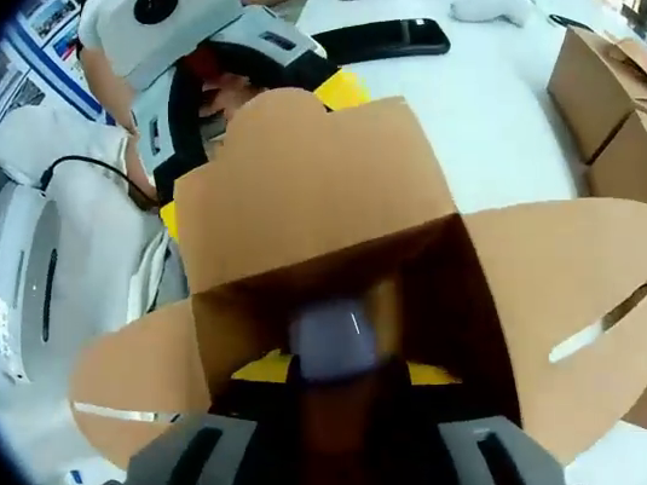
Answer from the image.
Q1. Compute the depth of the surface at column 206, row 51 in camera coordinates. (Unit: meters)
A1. 0.108 meters

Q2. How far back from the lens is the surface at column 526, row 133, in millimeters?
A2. 138 millimeters

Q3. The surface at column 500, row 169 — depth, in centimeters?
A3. 13.9 centimeters

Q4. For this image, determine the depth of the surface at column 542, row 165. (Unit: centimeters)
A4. 12.8 centimeters

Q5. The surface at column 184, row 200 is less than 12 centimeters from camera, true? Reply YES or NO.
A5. YES

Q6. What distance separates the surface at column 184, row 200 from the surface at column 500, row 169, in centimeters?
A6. 18.5 centimeters

